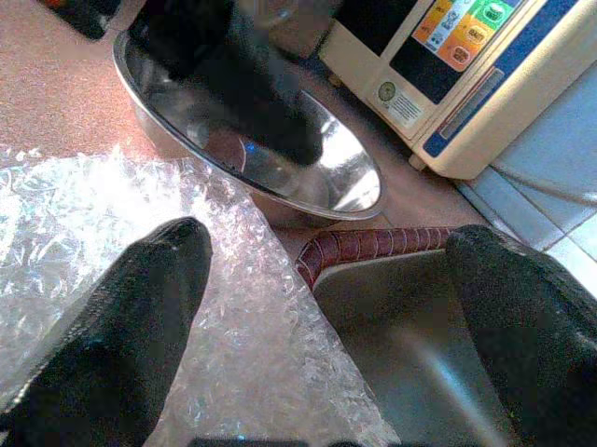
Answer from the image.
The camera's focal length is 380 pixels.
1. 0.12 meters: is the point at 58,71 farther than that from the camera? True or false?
true
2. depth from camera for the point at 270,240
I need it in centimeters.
12.2 centimeters
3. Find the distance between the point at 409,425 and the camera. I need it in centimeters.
33.4 centimeters
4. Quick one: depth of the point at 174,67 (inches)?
5.0 inches
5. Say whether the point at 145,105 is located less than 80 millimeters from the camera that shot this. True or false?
false
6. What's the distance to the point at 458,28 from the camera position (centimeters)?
32.8 centimeters
